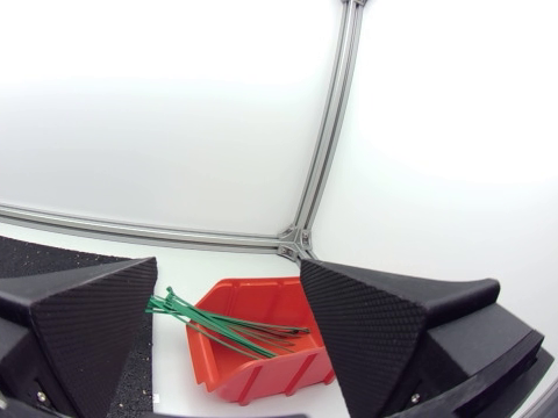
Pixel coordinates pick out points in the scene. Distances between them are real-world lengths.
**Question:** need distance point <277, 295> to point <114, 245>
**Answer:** Straight line: 40 cm.

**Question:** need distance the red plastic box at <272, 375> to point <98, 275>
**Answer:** Straight line: 28 cm.

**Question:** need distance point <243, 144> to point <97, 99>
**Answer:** Straight line: 36 cm.

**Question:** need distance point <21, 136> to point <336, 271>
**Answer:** Straight line: 71 cm.

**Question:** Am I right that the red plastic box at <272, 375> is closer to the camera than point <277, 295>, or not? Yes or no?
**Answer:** yes

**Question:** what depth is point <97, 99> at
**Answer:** About 44 cm from the camera.

